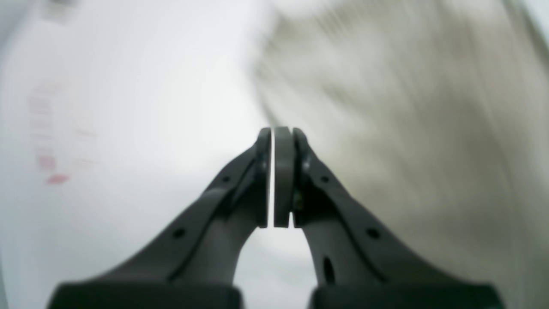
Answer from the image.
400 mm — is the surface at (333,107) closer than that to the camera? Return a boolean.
true
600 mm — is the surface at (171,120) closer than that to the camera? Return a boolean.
true
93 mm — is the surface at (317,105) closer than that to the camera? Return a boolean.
false
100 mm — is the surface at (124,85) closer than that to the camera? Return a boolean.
false
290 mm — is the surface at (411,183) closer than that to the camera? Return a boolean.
true
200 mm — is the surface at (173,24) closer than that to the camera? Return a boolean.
false
